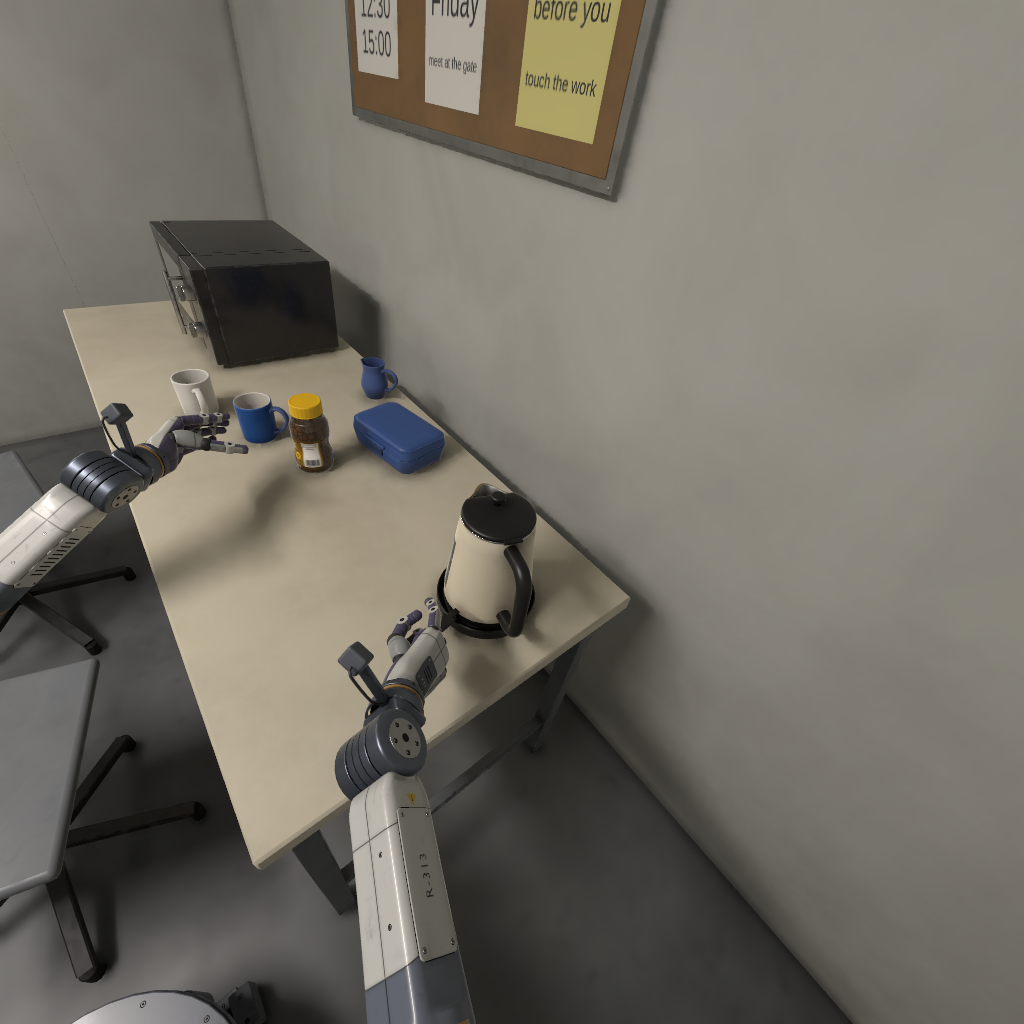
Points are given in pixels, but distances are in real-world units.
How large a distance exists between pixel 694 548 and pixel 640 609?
0.838 feet

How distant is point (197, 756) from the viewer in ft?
4.166

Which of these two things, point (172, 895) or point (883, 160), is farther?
point (172, 895)

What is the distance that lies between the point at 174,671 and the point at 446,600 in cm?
116.9

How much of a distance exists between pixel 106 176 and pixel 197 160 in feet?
1.093

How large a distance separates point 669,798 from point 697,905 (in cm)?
23.4

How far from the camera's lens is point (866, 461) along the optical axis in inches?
25.83

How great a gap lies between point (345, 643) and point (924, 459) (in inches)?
34.46

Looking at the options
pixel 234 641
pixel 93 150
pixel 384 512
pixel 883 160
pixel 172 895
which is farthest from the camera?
pixel 93 150

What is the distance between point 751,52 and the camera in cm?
59.7

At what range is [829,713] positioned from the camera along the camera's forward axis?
835 millimetres

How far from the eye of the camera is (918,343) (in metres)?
0.571

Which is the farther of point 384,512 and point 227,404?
point 227,404

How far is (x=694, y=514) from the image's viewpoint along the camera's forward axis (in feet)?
2.987

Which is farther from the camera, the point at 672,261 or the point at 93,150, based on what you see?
the point at 93,150

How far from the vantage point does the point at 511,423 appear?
4.154ft

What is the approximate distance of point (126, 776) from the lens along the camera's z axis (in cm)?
121.4

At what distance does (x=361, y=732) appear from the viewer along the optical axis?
47.2 centimetres

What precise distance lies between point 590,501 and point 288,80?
1773mm

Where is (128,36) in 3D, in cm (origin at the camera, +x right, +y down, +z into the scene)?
(-134.0, -166.2, 161.2)

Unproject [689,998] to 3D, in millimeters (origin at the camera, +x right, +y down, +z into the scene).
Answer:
(405, 1110, 1052)

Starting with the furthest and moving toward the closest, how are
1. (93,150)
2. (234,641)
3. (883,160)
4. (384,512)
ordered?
(93,150) → (384,512) → (234,641) → (883,160)

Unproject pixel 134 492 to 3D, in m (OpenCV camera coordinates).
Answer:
(-0.571, -0.030, 0.698)
